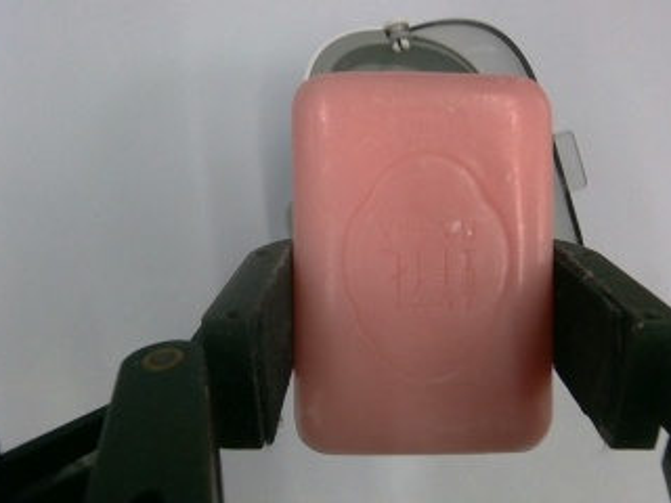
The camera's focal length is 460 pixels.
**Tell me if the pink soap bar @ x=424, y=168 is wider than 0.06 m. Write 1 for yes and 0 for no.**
0

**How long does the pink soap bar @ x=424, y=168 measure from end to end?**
0.073 m

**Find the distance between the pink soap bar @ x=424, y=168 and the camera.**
0.086 m

